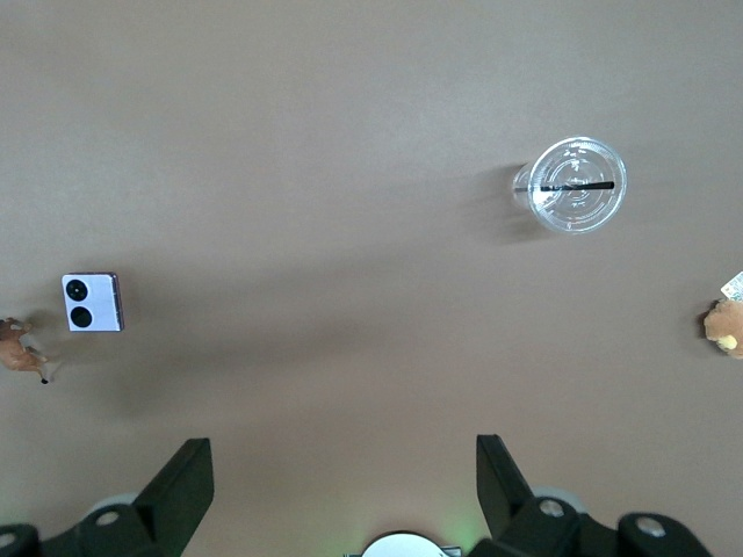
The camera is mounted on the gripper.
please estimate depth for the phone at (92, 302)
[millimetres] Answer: 633 millimetres
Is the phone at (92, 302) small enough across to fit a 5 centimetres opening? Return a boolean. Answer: False
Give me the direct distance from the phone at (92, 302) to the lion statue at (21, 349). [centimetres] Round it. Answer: 13 centimetres
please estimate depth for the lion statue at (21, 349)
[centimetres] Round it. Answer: 64 centimetres
